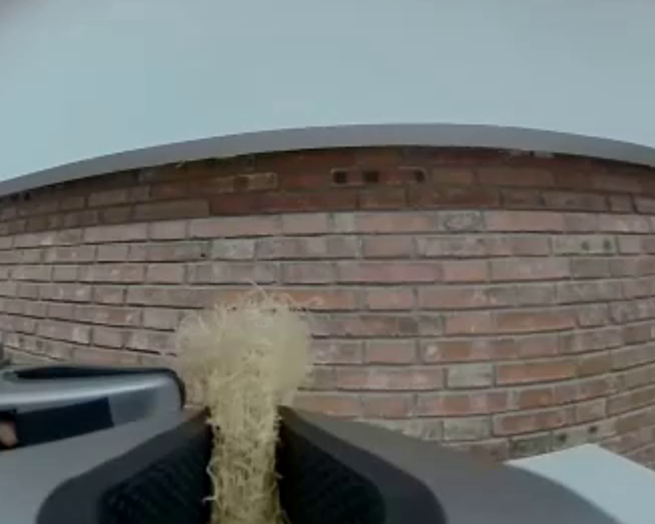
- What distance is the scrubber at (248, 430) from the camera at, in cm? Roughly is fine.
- 9 cm.
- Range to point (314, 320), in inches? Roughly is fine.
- 27 in.
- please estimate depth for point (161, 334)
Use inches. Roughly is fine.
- 26 in.
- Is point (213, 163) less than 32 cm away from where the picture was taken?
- No.
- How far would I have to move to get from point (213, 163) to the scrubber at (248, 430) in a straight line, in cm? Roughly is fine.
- 79 cm.
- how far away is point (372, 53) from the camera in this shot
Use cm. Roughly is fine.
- 65 cm.
